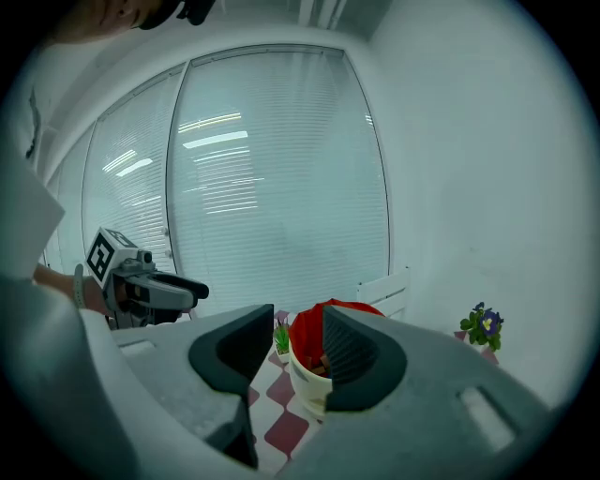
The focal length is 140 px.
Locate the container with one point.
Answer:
(309, 369)

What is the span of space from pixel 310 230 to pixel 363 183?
1.181 feet

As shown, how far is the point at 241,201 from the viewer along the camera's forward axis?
584 millimetres

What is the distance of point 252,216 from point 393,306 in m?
0.867

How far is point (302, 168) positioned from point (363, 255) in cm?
51.8

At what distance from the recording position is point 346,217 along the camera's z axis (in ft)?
2.140

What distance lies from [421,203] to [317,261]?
69.3cm

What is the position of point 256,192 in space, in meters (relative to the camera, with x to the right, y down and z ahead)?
(-0.186, -0.203, 0.589)

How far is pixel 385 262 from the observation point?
2.304 ft

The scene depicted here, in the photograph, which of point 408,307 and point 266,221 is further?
point 408,307

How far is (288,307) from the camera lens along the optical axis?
2.147ft

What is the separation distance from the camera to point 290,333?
0.233m

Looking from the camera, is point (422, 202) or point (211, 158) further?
point (422, 202)

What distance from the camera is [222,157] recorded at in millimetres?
552

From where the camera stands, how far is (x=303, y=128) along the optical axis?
58.3 centimetres

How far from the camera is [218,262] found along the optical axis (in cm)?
59.3

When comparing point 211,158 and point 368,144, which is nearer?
point 211,158

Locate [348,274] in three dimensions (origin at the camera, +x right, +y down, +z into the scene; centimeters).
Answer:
(24.8, 17.8, 67.9)
